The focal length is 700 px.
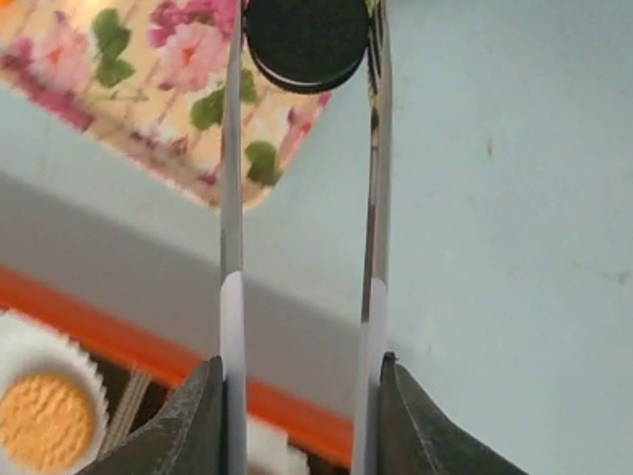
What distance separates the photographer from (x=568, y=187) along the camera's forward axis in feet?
1.106

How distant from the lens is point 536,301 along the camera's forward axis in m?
0.336

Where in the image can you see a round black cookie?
[308,26]

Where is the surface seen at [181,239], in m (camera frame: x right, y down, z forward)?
(-0.066, 0.002, 0.345)

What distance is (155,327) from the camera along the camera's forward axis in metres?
0.344

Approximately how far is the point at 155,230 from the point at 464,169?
6.01 inches

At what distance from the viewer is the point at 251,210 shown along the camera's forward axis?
1.128ft

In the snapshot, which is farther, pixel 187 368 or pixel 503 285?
pixel 503 285

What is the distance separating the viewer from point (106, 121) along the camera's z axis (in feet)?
1.131

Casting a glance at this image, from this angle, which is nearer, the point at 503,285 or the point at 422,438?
the point at 422,438

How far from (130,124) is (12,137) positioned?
6.1cm

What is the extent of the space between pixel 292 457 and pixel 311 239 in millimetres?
104

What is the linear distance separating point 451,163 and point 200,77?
12.7 centimetres

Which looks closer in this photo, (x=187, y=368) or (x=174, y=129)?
(x=187, y=368)

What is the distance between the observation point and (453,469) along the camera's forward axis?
87 mm

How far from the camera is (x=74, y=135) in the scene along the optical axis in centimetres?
35.0

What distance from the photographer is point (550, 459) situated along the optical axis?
0.333 meters

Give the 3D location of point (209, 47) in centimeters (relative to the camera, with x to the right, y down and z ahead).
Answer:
(-5.1, -9.0, 34.4)
